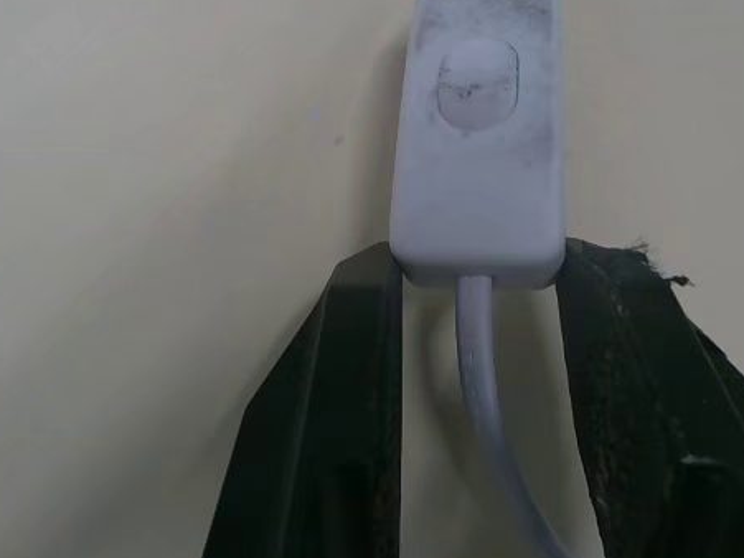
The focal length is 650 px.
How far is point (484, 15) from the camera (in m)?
0.102
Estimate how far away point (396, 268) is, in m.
0.088
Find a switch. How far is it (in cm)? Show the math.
Location: (479, 124)
Edge pixels: (436, 85), (518, 85)
Span in pixels = 518 - 436 = 82 px
True span ≈ 1.2 cm
Depth = focal length × true span / span in pixels = 650 × 1.2 / 82 = 9.5 cm
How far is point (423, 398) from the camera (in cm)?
10.3
